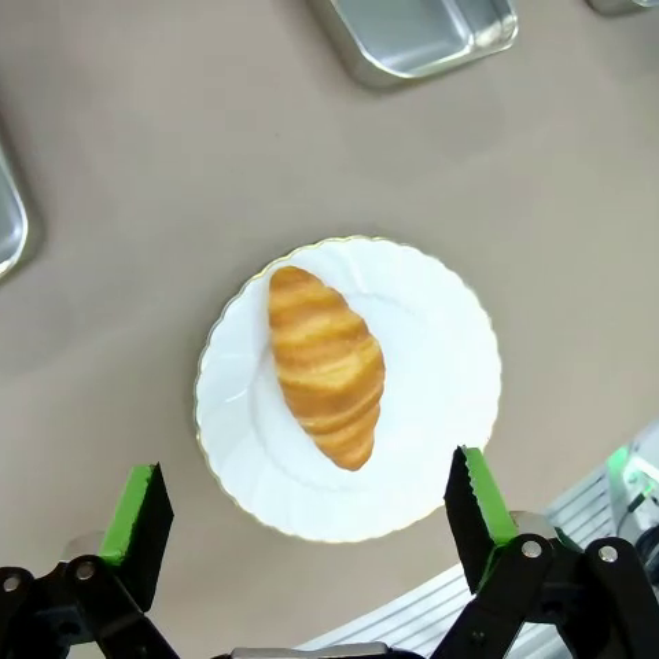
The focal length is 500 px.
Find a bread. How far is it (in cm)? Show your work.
Position in the image: (327, 367)
Edges: (278, 381), (380, 350)
Apparent span = √((380 - 278)² + (381 - 350)²) = 107 px
Physical span ≈ 6.7 cm
Distance from the camera = focal length · physical span / apparent span = 500 · 6.7 / 107 = 31.3 cm
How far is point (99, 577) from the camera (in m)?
0.092
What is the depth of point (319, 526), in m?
0.355
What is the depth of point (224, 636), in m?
0.380
